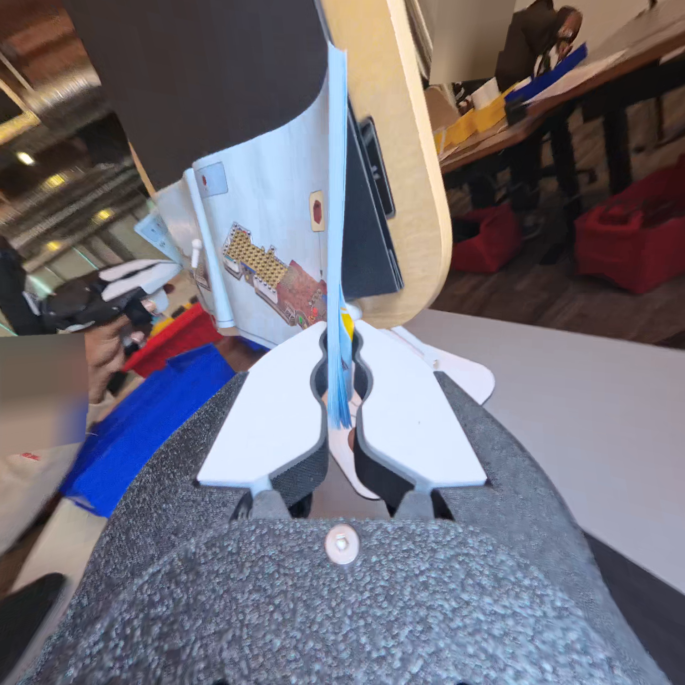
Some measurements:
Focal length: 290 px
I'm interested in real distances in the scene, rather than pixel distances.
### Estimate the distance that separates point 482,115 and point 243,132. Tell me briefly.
Estimated: 75.0 inches.

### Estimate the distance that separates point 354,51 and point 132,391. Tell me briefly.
Estimated: 27.9 inches.

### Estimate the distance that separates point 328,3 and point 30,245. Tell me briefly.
Estimated: 262.2 inches.

